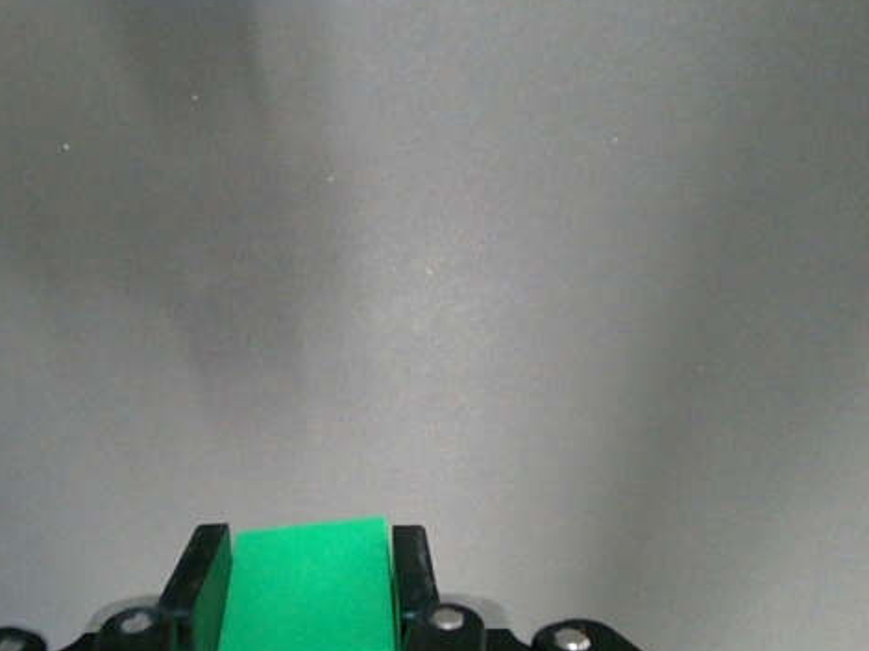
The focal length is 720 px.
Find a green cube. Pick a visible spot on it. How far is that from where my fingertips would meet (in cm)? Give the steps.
Where the fingertips would meet: at (312, 597), depth: about 16.4 cm
Green cube: at (307, 640), depth: about 12.9 cm
Forward = object depth - fingertip depth = 12.9 - 16.4 = -3.5 cm
Right of the fingertips: about 0.1 cm
Down from the fingertips: about -0.6 cm
Straight-line distance = sqrt(forward^2 + right^2 + down^2) = sqrt((-3.5)^2 + 0.1^2 + (-0.6)^2) = 3.6 cm
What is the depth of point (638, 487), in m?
0.352
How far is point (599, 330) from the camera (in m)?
0.293
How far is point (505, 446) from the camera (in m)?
0.330
